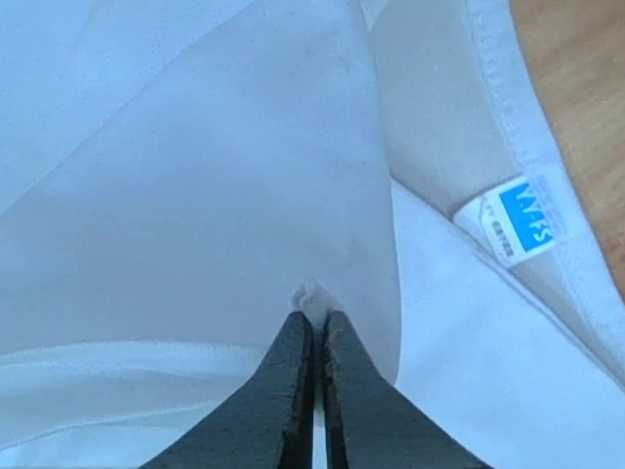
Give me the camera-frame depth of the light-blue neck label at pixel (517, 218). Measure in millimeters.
252 millimeters

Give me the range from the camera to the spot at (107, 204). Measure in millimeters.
255 millimeters

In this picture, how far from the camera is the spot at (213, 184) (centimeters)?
25.0 centimeters

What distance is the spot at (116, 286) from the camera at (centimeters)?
25.8 centimeters

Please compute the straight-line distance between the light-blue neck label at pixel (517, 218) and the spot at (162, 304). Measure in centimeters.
11.4 centimeters

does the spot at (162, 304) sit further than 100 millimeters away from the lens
Yes

